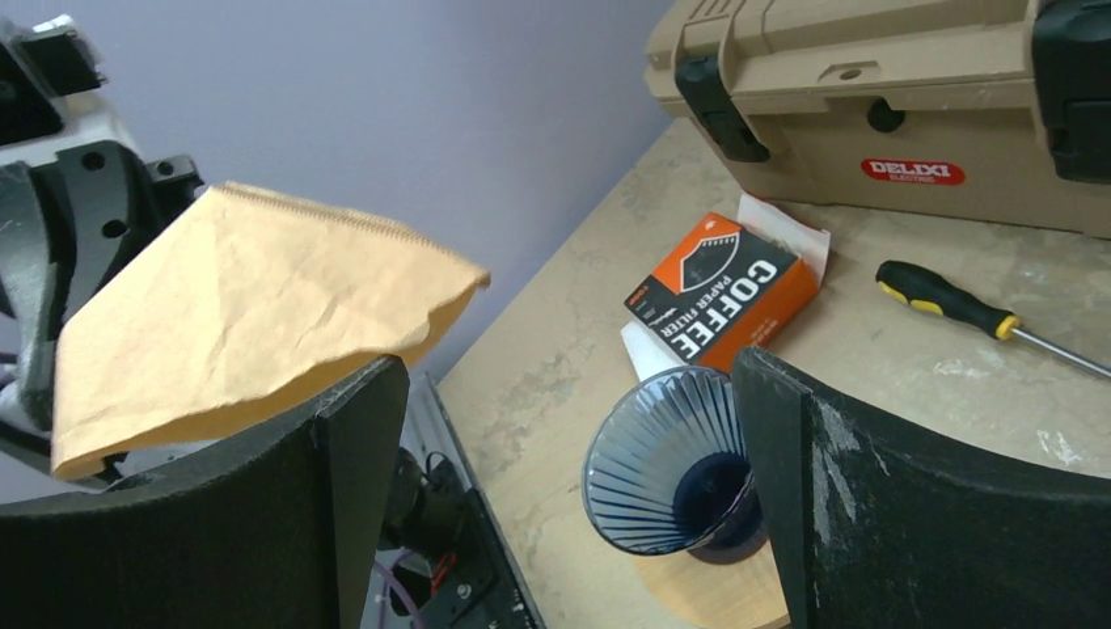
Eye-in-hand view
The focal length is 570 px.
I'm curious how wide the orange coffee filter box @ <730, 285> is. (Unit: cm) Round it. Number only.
13
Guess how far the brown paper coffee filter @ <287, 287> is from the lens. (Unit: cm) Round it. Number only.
15
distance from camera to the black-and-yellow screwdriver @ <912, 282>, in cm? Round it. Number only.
43
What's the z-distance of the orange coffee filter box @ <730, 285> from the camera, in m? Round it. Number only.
0.51
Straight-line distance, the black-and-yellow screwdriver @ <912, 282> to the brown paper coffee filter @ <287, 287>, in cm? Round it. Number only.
44
